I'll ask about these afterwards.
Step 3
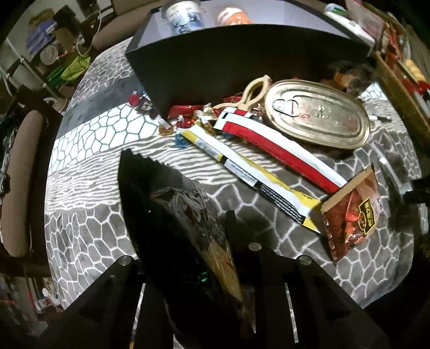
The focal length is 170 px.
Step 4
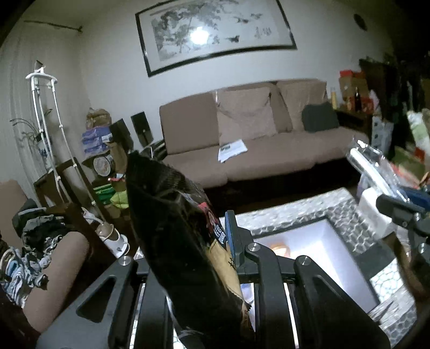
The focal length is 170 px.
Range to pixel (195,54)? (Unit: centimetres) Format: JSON {"result_cm": 140.7}
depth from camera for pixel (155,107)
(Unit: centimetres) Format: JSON {"result_cm": 164.0}
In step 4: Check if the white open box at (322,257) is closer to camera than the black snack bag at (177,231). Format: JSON {"result": false}
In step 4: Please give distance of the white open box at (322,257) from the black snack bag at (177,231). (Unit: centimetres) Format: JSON {"result_cm": 47.5}
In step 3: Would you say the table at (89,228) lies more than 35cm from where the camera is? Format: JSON {"result": false}
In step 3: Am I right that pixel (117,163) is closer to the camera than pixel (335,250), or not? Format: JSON {"result": false}
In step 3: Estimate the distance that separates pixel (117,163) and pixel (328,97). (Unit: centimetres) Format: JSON {"result_cm": 29.2}
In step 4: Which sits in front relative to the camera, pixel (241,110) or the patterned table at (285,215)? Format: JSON {"result": "patterned table at (285,215)"}
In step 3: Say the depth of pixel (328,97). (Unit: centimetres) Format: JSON {"result_cm": 14.4}
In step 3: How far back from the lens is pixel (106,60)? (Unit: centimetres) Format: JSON {"result_cm": 35.3}
